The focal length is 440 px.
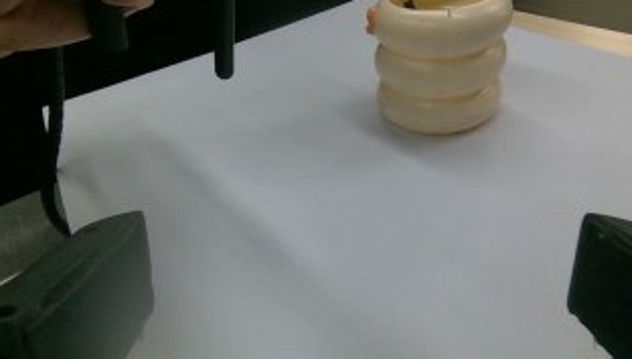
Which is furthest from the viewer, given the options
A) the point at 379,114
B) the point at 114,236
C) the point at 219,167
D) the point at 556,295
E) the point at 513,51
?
the point at 513,51

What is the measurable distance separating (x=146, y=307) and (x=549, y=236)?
0.243 meters

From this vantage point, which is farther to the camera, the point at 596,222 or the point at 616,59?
the point at 616,59

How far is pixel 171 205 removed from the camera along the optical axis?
0.340m

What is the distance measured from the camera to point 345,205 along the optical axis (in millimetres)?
308

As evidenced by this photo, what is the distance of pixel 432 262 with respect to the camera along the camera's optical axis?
25.6 cm

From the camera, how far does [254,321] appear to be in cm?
24.3

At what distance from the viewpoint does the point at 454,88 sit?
327 millimetres

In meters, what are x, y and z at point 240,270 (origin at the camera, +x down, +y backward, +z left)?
(0.057, -0.275, 0.048)

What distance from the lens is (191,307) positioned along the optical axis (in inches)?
10.15

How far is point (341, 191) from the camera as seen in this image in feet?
1.053

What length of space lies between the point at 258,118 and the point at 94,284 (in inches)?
14.51

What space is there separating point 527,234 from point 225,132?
273 millimetres

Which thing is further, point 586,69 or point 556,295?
point 586,69

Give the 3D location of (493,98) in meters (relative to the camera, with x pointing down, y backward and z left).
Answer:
(-0.064, -0.348, -0.140)

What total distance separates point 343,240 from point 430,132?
12.8 centimetres

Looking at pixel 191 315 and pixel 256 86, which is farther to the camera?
pixel 256 86

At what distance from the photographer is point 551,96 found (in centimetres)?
37.8

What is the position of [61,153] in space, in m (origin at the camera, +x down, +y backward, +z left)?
(-0.026, -0.437, 0.252)

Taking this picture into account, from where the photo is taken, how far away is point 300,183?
33.6 cm

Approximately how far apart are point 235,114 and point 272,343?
0.268 metres

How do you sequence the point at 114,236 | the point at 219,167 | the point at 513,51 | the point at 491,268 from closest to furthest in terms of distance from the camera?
1. the point at 114,236
2. the point at 491,268
3. the point at 219,167
4. the point at 513,51

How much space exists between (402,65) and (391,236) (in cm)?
13.5
